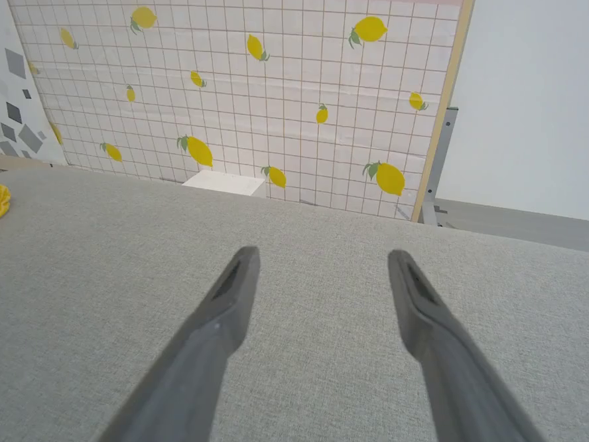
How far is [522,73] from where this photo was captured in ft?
2.72

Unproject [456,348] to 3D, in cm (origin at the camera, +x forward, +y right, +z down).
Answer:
(7.0, 3.6, 2.8)

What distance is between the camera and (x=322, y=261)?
341 mm

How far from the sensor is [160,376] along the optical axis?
6.3cm

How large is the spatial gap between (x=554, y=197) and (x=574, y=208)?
0.08 m

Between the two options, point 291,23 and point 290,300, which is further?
point 291,23

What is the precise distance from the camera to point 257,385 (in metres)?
0.22

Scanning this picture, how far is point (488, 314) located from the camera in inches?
11.01

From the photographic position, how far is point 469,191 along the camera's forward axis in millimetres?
1036

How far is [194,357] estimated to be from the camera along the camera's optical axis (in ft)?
0.23

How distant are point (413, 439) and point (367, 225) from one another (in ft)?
0.84

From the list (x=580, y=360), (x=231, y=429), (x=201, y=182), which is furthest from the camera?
(x=201, y=182)

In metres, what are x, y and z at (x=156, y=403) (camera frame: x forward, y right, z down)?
(0.058, -0.024, 0.032)

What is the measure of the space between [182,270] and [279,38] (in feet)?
2.31

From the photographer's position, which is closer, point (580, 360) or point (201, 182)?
point (580, 360)

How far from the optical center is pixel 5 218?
0.41 m

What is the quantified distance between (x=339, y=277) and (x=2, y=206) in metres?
0.44

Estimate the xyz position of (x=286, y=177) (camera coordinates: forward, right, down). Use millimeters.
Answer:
(1010, -22, -133)

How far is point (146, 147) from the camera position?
1.12 meters

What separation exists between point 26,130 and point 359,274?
1.44 metres

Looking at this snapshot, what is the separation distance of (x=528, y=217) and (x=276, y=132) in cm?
85.4

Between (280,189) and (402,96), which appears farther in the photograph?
(280,189)

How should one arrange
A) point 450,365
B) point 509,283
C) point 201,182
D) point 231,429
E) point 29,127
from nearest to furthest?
point 450,365, point 231,429, point 509,283, point 201,182, point 29,127
